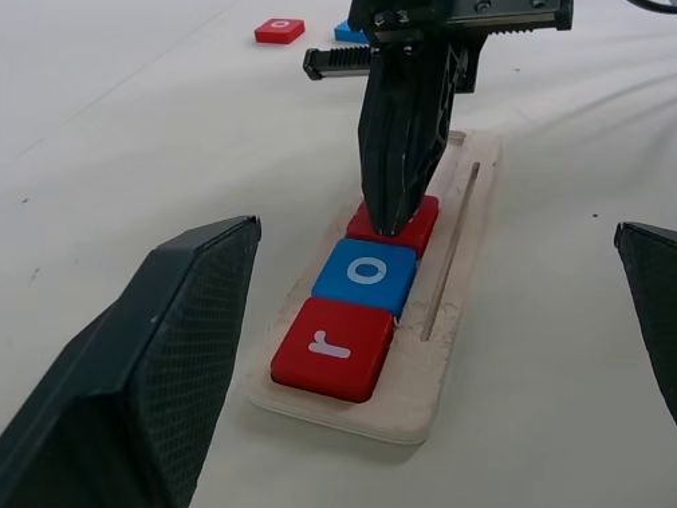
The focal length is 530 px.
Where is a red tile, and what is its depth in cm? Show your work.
Position in the image: (331, 350)
Opposite edges: (286, 335), (382, 360)
Apparent size = √((382 − 286)² + (360 − 335)²) = 99 px
True size ≈ 3.0 cm
Depth = focal length × true size / apparent size = 530 × 3.0 / 99 = 16.1 cm
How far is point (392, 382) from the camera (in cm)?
14.8
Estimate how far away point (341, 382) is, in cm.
14.4
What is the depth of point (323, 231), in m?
0.207
